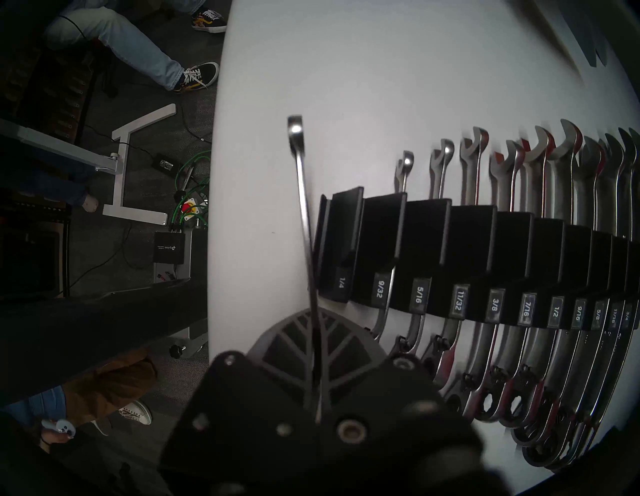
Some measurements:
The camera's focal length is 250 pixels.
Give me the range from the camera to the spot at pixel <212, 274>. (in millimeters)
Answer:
150 millimeters
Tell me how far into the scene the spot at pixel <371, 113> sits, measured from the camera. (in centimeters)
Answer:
14 centimeters
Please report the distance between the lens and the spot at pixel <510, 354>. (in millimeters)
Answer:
119 millimeters
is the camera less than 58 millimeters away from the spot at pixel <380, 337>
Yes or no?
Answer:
no
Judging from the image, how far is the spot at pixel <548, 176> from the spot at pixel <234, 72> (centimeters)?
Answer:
21 centimeters
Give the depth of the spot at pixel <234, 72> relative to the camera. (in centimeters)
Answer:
15 centimeters
